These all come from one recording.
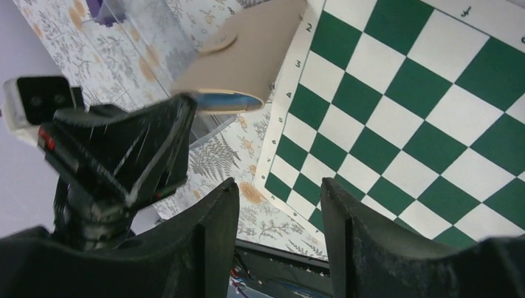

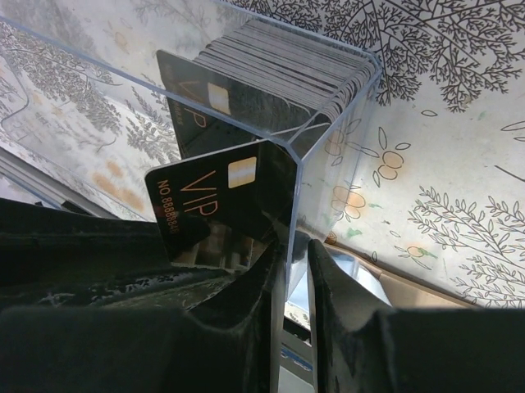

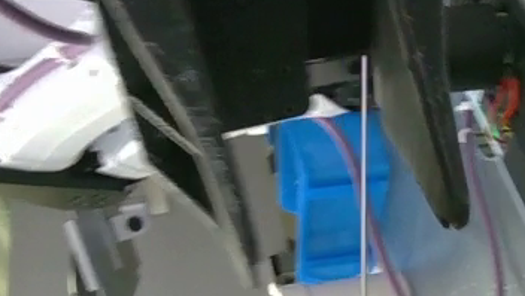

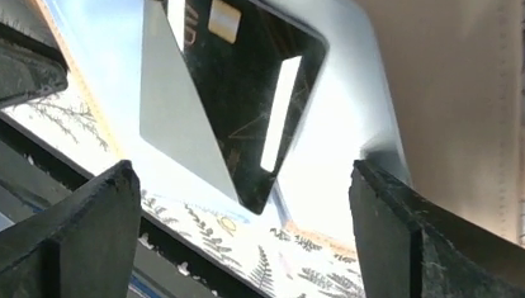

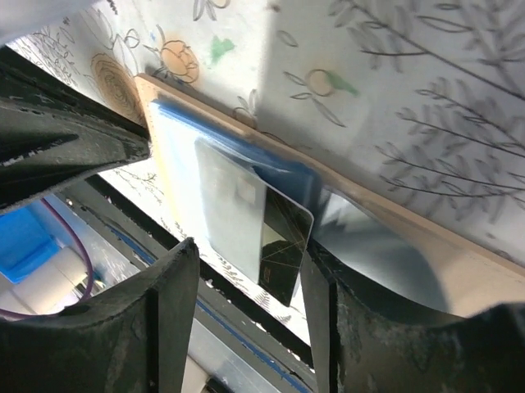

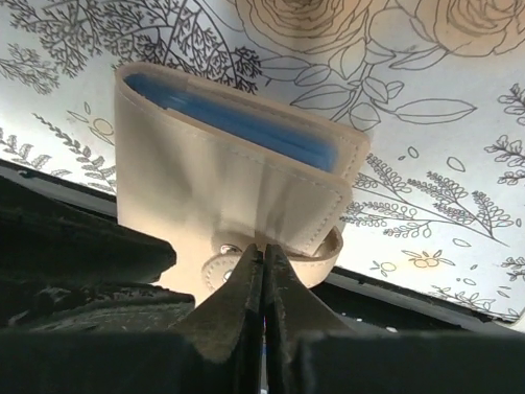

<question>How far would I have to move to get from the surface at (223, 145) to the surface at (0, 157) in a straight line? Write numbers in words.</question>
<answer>Twelve centimetres</answer>
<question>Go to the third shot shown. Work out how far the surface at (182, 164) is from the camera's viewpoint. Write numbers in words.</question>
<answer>Twenty-one centimetres</answer>
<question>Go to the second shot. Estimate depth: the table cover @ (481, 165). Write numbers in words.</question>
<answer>Thirteen centimetres</answer>
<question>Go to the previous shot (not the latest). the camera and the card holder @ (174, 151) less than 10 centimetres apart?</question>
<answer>No</answer>
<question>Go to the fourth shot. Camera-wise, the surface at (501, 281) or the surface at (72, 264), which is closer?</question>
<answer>The surface at (501, 281)</answer>
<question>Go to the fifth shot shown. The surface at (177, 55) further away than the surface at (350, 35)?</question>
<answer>Yes</answer>
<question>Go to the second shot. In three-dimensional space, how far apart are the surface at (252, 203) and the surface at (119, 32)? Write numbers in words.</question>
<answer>Fourteen centimetres</answer>
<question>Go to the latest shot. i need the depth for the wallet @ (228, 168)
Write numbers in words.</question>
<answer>Thirteen centimetres</answer>
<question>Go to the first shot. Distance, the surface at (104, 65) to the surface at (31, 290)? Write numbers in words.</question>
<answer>Sixty-two centimetres</answer>
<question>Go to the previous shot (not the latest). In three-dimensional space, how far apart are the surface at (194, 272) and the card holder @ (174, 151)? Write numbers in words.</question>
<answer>Six centimetres</answer>
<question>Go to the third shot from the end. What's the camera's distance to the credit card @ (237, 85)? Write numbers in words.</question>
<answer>Fifteen centimetres</answer>
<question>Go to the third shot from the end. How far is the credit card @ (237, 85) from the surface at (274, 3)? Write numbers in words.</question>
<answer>Three centimetres</answer>
